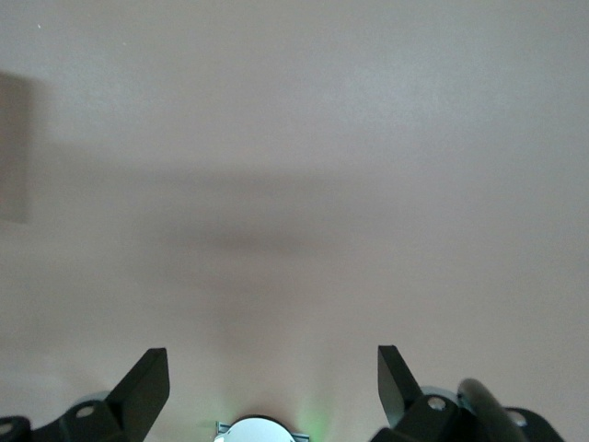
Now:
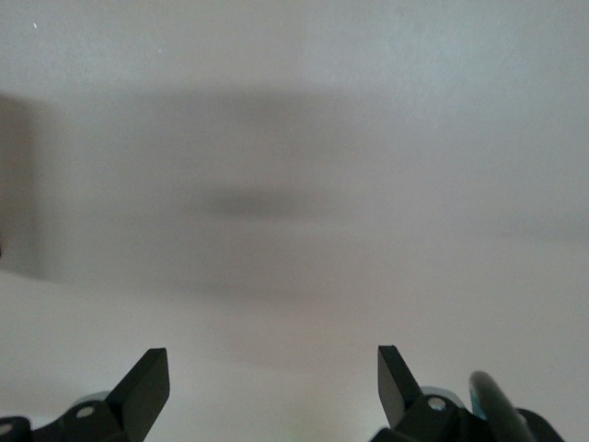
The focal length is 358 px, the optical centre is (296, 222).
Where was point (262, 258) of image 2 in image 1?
[196, 196]
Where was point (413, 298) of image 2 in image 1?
[308, 225]
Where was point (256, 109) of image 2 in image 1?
[189, 83]
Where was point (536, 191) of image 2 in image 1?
[382, 137]
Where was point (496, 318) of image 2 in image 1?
[370, 239]
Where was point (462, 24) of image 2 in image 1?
[319, 24]
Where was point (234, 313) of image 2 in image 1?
[175, 245]
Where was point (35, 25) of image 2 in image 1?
[38, 26]
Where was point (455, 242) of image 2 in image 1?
[333, 178]
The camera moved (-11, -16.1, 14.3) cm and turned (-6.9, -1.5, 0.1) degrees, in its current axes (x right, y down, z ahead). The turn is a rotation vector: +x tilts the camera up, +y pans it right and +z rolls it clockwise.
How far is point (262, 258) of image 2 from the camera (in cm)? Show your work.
In image 1: (196, 196)
Lens distortion: small
Without the rotation = (196, 196) rotated by (6.9, 1.5, -0.1) degrees = (204, 153)
Disparity in y = 153 - 258 = -105 px
Pixels from centre = 153 - 222 = -69 px
Depth = (focal length * move down - pixels from centre * move ahead) / disparity = (358 * (-16.1) - (-69) * 14.3) / (-105) = (-5763.8 - (-986.7)) / (-105) = -4777.1 / (-105) = 45.5 cm
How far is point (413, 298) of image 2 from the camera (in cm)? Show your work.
In image 1: (308, 225)
Lens distortion: small
Without the rotation = (308, 225) rotated by (6.9, 1.5, -0.1) degrees = (317, 182)
Disparity in y = 182 - 298 = -116 px
Pixels from centre = 182 - 222 = -40 px
Depth = (focal length * move down - pixels from centre * move ahead) / disparity = (358 * (-16.1) - (-40) * 14.3) / (-116) = (-5763.8 - (-572)) / (-116) = -5191.8 / (-116) = 44.8 cm
